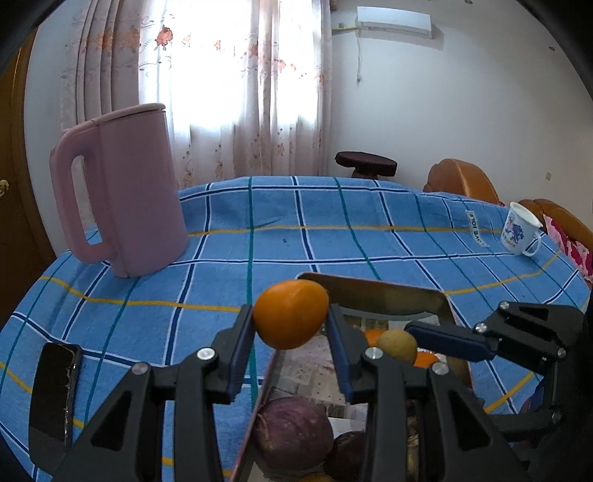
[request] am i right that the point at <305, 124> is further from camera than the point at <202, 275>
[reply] yes
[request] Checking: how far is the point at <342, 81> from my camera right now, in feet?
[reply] 6.3
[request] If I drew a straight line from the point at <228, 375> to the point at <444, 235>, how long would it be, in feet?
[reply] 1.4
